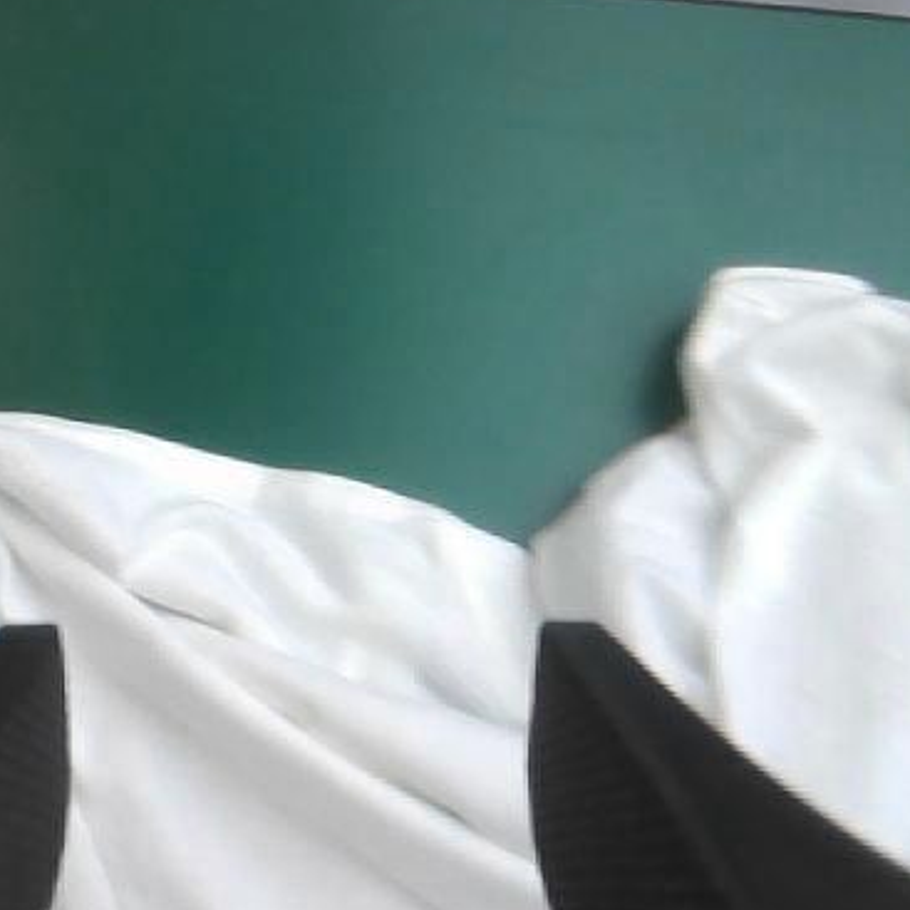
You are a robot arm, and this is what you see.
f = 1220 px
(1) How far is the T-shirt near (333, 695) in front of your fingers, counting only the direction they point, in m? Leave out the unit.
Solution: 0.171
(2) How far apart sideways are the gripper tips and the T-shirt near (333, 695), and in what direction, in m?
Solution: 0.009 right
